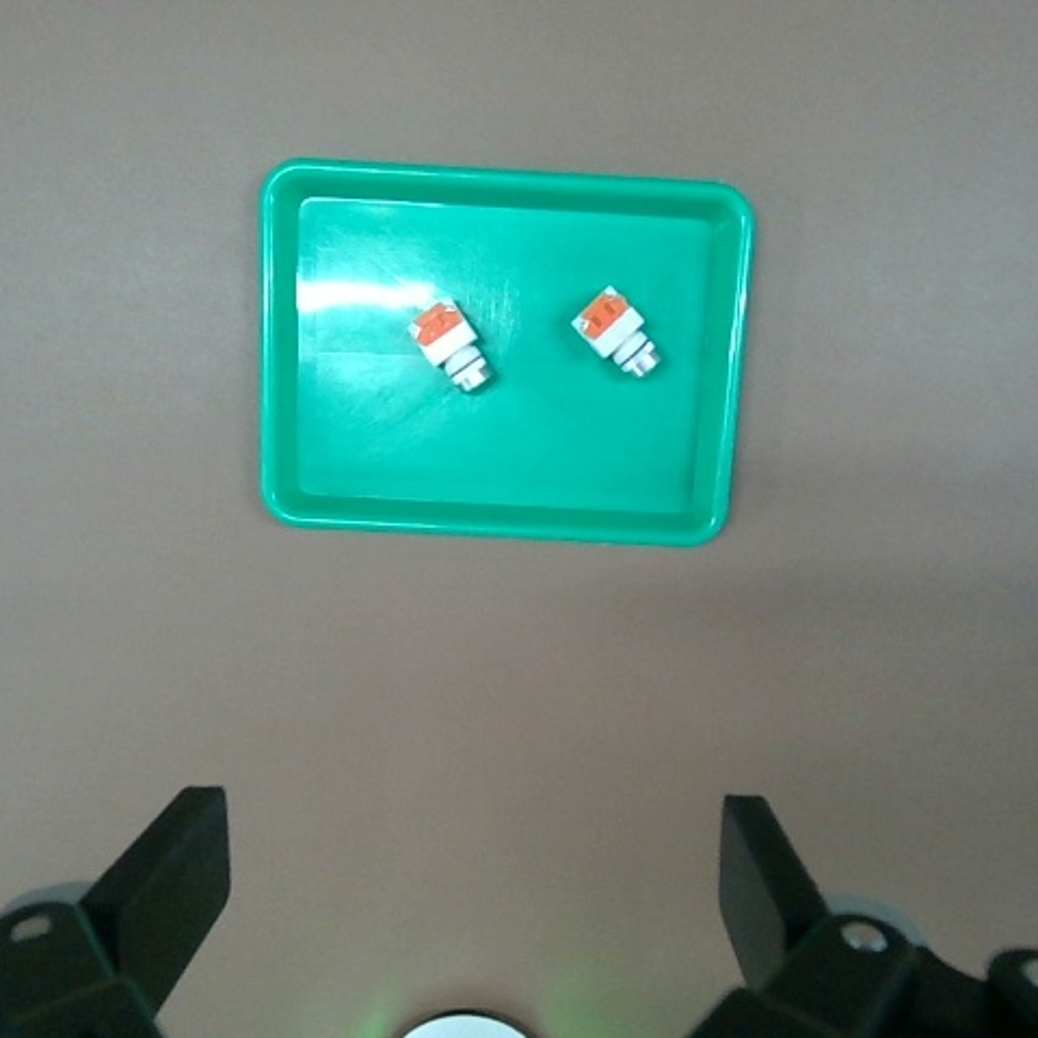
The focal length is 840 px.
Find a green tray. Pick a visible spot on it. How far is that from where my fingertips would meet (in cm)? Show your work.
Where the fingertips would meet: pixel (475, 845), depth ≈ 16.4 cm
Green tray: pixel (571, 448), depth ≈ 62.3 cm
Ahead = object depth - fingertip depth = 62.3 - 16.4 = 45.9 cm
Right of the fingertips ≈ 4.3 cm
Down from the fingertips ≈ -12.1 cm
Straight-line distance = √(ahead² + right² + down²) = √(45.9² + 4.3² + (-12.1)²) = 47.7 cm
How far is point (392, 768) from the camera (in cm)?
66.8
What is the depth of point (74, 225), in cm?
58.7
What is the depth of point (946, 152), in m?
0.586
